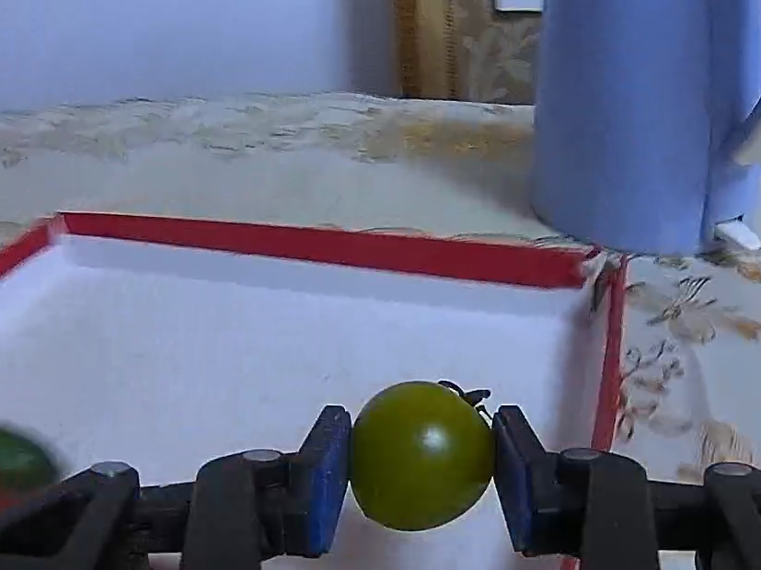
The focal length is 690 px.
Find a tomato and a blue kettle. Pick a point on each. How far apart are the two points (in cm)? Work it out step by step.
Tomato: pixel (420, 444), depth: about 12.5 cm
Blue kettle: pixel (665, 100), depth: about 33.8 cm
Offset in the image plane: about 17.4 cm
Depth offset = 33.8 - 12.5 = 21.3 cm
Straight-line distance = sqrt(offset in the image plane^2 + depth offset^2) = sqrt(17.4^2 + 21.3^2) = 27.5 cm
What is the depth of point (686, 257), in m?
0.371
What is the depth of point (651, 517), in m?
0.077
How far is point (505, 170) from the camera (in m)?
0.493
